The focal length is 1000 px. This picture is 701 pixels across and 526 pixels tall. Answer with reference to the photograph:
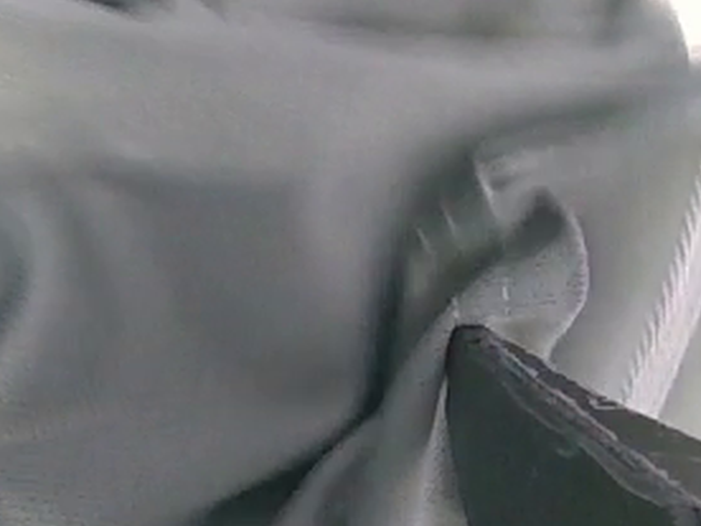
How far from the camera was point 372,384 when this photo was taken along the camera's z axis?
0.16 metres

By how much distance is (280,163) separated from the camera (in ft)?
0.48

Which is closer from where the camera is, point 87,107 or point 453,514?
point 87,107

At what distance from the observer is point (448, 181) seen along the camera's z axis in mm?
155

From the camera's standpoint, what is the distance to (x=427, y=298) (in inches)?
6.16

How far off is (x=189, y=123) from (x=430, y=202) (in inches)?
1.54

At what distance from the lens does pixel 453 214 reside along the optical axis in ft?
0.51

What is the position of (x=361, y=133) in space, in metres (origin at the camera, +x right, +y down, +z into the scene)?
(0.001, -0.019, 0.149)

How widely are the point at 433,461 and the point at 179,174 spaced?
5.8 cm

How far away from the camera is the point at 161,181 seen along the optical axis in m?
0.14

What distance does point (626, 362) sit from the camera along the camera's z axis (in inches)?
6.30

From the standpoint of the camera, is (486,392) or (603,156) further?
(603,156)

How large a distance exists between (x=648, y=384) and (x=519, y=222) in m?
0.03

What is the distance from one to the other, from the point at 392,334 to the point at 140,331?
3.9cm

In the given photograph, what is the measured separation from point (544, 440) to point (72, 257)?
7.2 centimetres

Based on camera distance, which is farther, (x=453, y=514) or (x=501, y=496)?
(x=453, y=514)

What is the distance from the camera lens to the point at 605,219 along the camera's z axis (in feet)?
0.52

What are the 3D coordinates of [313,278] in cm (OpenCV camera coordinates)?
(-0.6, 0.2, 15.1)

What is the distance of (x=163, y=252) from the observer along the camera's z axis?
0.15 m

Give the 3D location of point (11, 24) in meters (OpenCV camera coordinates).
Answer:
(-0.047, -0.033, 0.133)

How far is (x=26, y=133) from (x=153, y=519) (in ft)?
0.21
